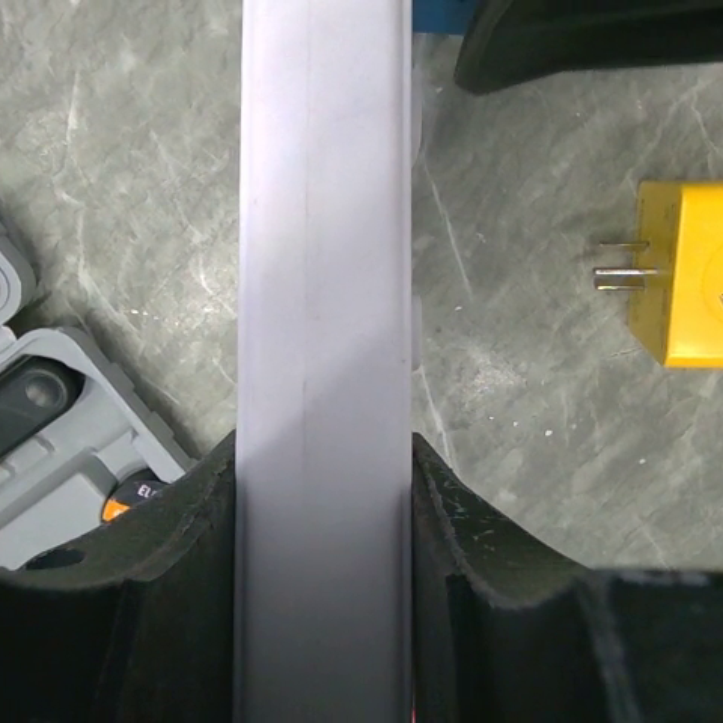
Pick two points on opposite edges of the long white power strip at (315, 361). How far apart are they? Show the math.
Actual span ≈ 2.8 cm
Edge pixels: (238, 361), (408, 361)
Span in the image = 408 − 238 = 170 px
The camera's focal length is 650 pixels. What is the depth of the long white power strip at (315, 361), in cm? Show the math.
Depth = focal length × actual span / span in the image = 650 × 2.8 / 170 = 10.7 cm
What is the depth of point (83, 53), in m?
0.24
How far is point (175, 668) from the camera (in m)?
0.07
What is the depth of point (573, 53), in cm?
16.7
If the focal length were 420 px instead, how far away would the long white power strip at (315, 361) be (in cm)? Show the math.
Depth = focal length × actual span / span in the image = 420 × 2.8 / 170 = 6.9 cm
